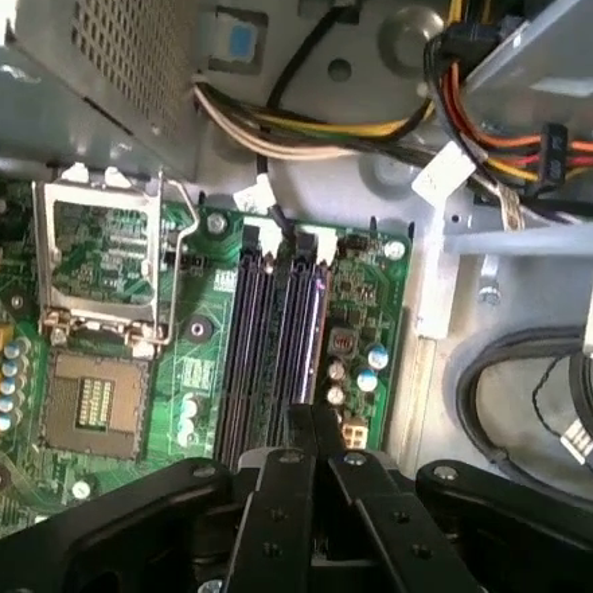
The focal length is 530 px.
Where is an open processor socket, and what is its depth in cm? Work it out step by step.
Pixel: (100, 406)
Edges: (47, 399), (146, 411)
Size in pixels = √((146 − 47)² + (411 − 399)²) = 100 px
Real size ≈ 4.1 cm
Distance from the camera = focal length × real size / size in pixels = 530 × 4.1 / 100 = 21.7 cm
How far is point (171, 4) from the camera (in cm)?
15.0
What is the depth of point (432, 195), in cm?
19.2
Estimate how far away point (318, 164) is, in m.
0.222
